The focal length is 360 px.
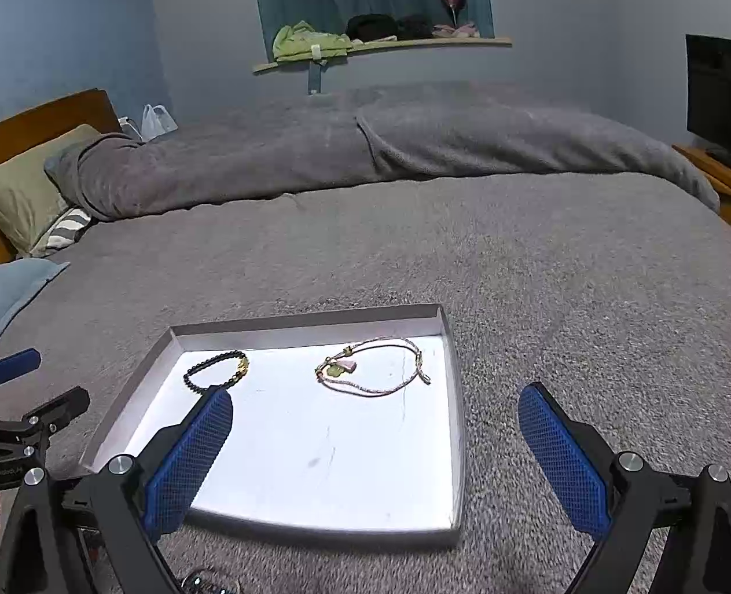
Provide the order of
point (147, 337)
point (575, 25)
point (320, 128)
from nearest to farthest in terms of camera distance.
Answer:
1. point (147, 337)
2. point (320, 128)
3. point (575, 25)

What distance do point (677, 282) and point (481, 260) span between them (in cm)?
25.0

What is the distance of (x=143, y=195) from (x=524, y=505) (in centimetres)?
103.7

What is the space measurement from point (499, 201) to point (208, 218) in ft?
1.878

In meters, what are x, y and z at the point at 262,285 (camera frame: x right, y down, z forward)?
(-0.132, -0.014, 0.445)

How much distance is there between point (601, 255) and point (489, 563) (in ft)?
1.202

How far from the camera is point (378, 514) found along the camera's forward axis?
0.191m

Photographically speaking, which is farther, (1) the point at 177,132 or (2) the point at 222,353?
(1) the point at 177,132

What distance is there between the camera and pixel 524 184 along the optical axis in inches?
22.55

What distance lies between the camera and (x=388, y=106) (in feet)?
3.054

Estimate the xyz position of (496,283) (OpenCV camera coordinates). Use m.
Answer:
(0.140, -0.014, 0.363)

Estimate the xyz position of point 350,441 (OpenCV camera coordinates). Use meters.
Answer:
(-0.011, 0.103, 0.241)

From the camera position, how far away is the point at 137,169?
2.911 feet

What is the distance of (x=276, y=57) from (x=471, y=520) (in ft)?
7.727

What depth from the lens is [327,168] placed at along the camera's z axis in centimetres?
69.4

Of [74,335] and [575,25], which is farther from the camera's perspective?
[575,25]

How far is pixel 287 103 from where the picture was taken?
45.65 inches

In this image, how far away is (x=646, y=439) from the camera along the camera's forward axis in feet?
0.583

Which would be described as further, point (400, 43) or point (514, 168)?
point (400, 43)

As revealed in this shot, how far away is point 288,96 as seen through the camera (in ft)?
6.414

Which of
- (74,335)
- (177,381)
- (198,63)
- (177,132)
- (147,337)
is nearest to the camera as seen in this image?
(177,381)

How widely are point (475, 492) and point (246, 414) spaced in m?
0.190

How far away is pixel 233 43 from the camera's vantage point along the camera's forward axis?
1.741 meters
